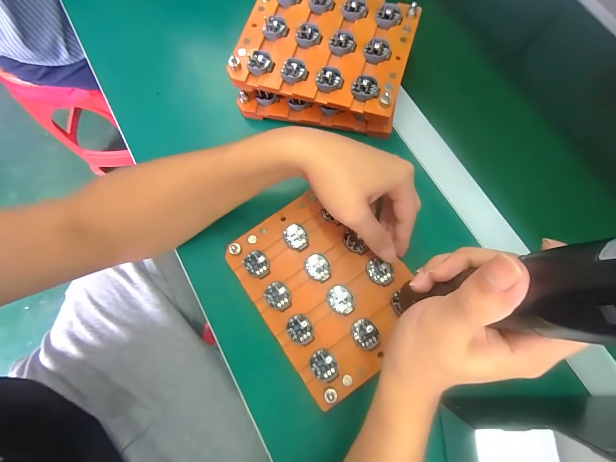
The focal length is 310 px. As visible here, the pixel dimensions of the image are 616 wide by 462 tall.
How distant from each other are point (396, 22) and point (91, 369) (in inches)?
22.43

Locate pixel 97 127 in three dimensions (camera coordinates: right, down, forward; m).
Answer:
(-0.976, -0.482, 1.439)

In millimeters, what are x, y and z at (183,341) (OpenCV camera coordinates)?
(-171, 151, 425)

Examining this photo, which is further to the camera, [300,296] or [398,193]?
[300,296]

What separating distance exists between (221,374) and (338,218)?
297mm

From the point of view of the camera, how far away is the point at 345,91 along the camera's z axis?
0.330m

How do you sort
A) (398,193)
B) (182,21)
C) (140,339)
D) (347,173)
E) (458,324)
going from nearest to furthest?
(458,324)
(347,173)
(398,193)
(140,339)
(182,21)

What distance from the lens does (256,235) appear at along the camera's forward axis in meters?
0.332

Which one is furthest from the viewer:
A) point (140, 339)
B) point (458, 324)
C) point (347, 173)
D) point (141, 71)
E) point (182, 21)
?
point (141, 71)

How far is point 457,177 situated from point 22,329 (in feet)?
4.525

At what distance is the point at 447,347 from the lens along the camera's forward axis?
172 mm

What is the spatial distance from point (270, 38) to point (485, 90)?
0.396 metres

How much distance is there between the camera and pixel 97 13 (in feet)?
1.950

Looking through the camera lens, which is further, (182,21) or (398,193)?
(182,21)

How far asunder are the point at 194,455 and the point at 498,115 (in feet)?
2.284

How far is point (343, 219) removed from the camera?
0.263 m

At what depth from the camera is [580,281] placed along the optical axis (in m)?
0.113

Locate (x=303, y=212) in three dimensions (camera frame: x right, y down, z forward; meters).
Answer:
(-0.005, -0.020, 0.339)

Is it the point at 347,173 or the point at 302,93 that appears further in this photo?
the point at 302,93

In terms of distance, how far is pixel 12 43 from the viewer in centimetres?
63.5

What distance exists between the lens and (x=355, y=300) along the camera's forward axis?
0.310 metres

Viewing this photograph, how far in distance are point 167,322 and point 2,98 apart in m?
2.016

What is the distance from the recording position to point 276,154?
0.837 feet
